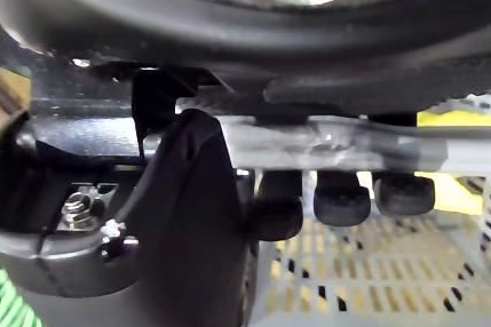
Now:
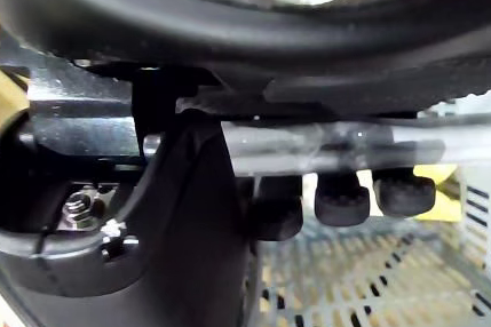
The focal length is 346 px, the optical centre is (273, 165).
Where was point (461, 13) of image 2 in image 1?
on the gripper
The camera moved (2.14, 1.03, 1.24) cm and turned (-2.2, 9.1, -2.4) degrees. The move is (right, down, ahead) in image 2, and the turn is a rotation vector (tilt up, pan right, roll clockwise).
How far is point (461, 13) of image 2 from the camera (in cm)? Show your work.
Same point in image 1: it moves with the camera, so can't triangulate
Depth ≈ 4.5 cm
